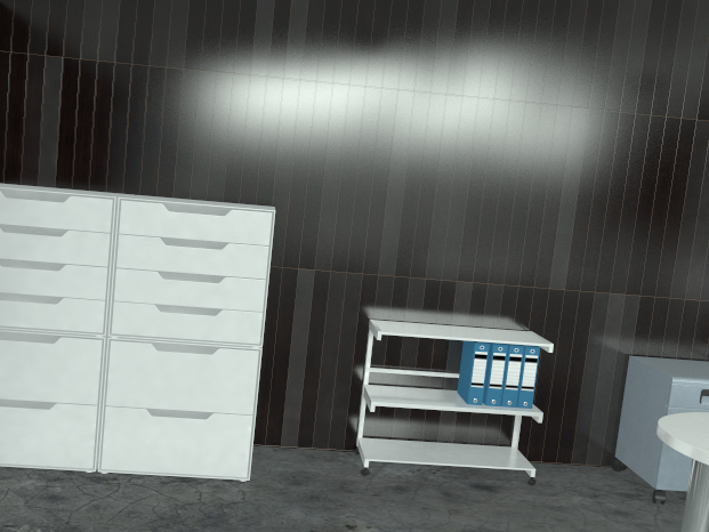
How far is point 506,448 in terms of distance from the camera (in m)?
4.97

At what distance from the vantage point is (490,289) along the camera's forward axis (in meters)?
4.92

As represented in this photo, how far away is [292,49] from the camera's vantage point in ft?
15.6

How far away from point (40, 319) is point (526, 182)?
2.32 metres

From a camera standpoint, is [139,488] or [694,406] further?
[694,406]

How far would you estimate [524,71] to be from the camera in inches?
190

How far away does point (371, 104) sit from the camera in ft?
15.7

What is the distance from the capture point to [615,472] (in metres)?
5.00

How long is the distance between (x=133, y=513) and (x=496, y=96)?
2520 millimetres

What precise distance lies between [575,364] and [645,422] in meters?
0.47

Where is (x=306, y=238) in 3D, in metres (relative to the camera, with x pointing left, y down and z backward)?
(0.23, -0.13, -4.82)

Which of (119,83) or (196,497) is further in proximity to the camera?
(119,83)

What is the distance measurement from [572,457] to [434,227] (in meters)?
1.37

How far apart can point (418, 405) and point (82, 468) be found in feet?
4.85

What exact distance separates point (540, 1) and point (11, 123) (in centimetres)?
252

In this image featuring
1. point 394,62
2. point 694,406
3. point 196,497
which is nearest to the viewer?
point 196,497

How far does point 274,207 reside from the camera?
185 inches

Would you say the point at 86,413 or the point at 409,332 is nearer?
the point at 86,413

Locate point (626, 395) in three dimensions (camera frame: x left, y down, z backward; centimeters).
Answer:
(-134, 64, -497)

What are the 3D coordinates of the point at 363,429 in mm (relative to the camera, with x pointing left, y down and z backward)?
(-45, 805, -4951)

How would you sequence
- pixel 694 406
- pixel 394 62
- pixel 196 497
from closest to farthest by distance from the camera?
pixel 196 497 → pixel 694 406 → pixel 394 62

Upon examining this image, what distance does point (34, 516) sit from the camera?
3691mm

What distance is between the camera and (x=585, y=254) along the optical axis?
4.93 metres
